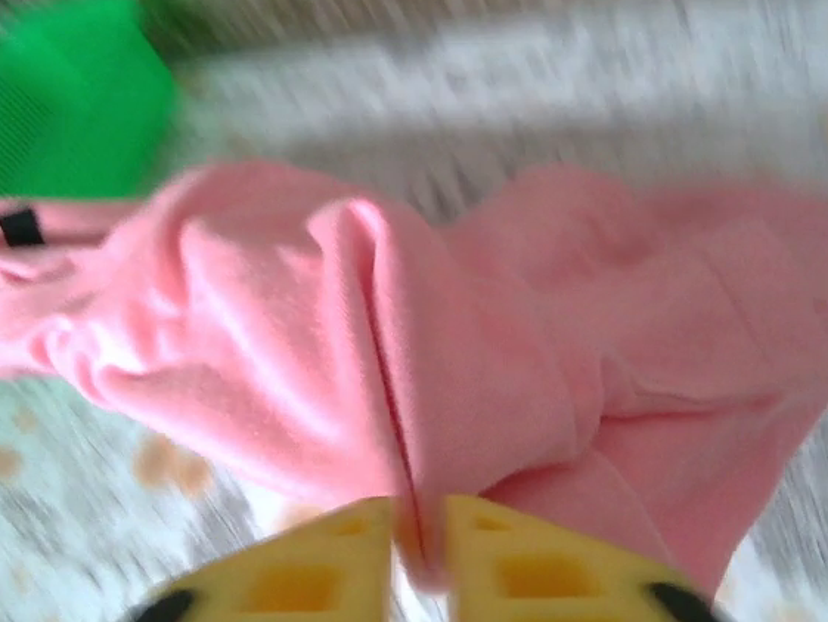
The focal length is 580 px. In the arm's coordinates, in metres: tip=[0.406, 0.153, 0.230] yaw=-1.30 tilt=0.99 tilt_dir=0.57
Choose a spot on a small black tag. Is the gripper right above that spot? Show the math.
Small black tag: pixel (18, 223)
Going straight down, the gripper lands at: (608, 571)
Offset right in the image ≈ -0.217 m
Offset up in the image ≈ 0.149 m
Image right, in the arm's axes = (cos(yaw), sin(yaw)) = (cos(-1.30), sin(-1.30)) = (0.267, -0.964)
Image up, in the arm's axes = (-sin(yaw), cos(yaw)) = (0.964, 0.267)
Move = offset right × image right + offset up × image up = -0.217 × (0.267, -0.964) + 0.149 × (0.964, 0.267) = (0.086, 0.249) m
Target = tip + move = (0.406, 0.153) + (0.086, 0.249) = (0.492, 0.402) m
Length of the move = √(0.086² + 0.249²) = 0.263 m
Lined up (within 0.02 m)? 0.263 ≥ 0.02, so no
